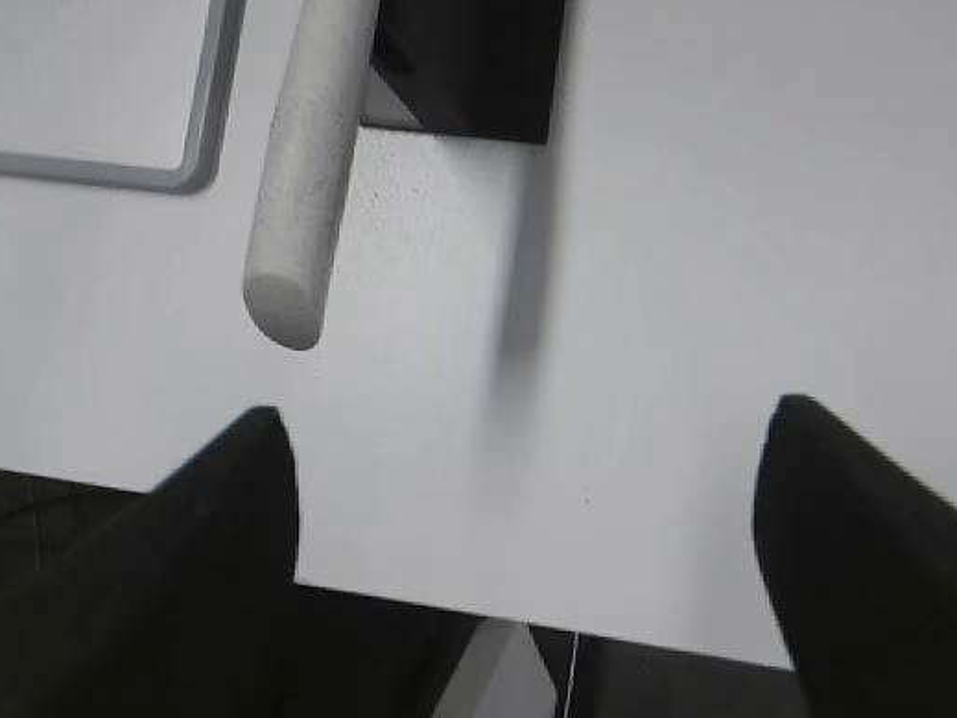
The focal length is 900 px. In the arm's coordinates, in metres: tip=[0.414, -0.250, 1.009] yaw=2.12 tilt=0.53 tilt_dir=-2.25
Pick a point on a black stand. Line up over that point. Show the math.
Black stand: at (478, 8)
Going straight down, the gripper lands at: (635, 389)
Gap right in the image ≈ -0.055 m
Gap up in the image ≈ 0.142 m
Image right, in the arm's axes = (cos(yaw), sin(yaw)) = (cos(2.12), sin(2.12)) = (-0.522, 0.853)
Image up, in the arm's axes = (-sin(yaw), cos(yaw)) = (-0.853, -0.522)
Move = gap right * image right + gap up * image up = -0.055 * (-0.522, 0.853) + 0.142 * (-0.853, -0.522) = (-0.092, -0.121) m
Target = tip + move = (0.414, -0.250) + (-0.092, -0.121) = (0.322, -0.371) m
Distance to move = sqrt((-0.092)^2 + (-0.121)^2) = 0.152 m
Lined up before moving (within 0.02 m)? 0.152 >= 0.02, so no
